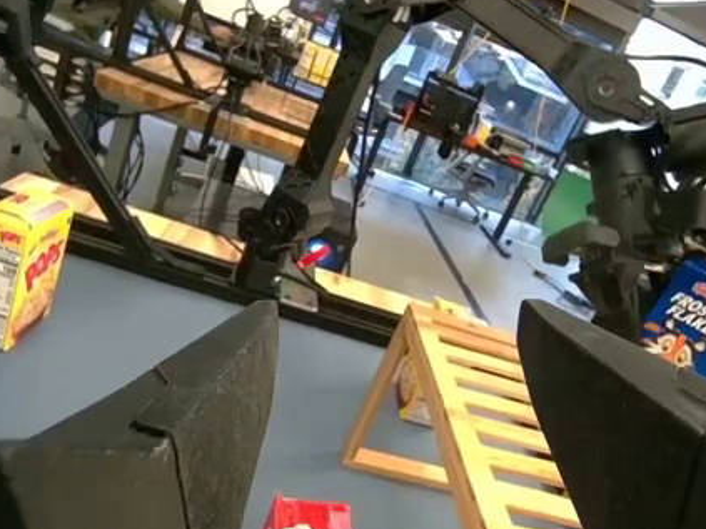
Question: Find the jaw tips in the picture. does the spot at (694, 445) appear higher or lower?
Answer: lower

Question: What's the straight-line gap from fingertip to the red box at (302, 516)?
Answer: 8.5 inches

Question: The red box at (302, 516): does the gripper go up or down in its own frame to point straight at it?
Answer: down

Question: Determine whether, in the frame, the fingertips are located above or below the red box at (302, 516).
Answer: above

